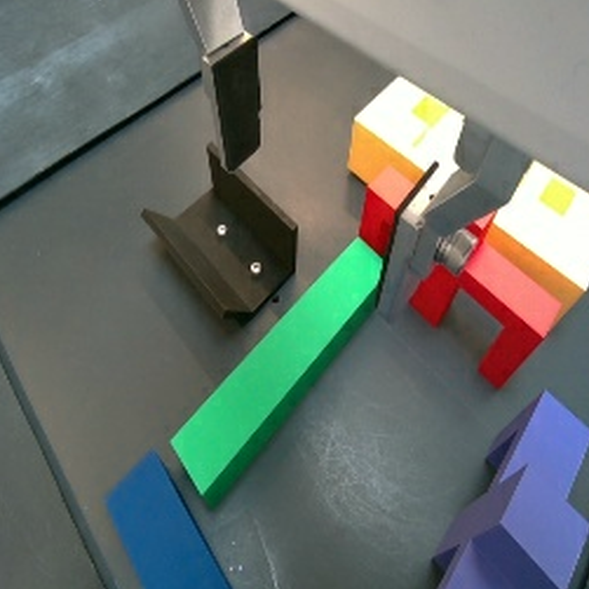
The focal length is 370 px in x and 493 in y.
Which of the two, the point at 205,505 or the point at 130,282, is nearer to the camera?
the point at 205,505

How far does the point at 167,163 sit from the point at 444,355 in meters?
0.330

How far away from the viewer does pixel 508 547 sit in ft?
0.571

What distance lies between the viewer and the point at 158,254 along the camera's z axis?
1.182ft

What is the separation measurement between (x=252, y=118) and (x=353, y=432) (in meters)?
0.204

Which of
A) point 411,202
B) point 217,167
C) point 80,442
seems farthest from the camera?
point 217,167

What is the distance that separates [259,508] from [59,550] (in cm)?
13.1

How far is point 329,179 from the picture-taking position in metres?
0.410

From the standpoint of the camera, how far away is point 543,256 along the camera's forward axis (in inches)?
11.67

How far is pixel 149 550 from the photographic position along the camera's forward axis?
0.216 m

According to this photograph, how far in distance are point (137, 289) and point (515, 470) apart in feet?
1.034

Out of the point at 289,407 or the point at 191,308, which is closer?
the point at 289,407

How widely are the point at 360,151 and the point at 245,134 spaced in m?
0.258

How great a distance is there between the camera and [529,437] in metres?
0.221

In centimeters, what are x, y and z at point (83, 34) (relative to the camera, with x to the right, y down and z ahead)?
(-24.5, -22.7, 41.7)

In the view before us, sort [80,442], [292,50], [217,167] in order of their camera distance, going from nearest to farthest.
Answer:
[80,442] → [217,167] → [292,50]

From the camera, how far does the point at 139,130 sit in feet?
1.449

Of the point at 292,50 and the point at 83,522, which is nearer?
the point at 83,522

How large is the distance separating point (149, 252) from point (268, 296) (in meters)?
0.128

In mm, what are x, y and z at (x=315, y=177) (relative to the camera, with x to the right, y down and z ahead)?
(24, -99, 410)

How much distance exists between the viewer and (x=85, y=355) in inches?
12.27

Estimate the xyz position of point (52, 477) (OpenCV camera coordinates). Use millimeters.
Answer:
(-175, 100, 261)

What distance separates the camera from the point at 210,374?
307 millimetres
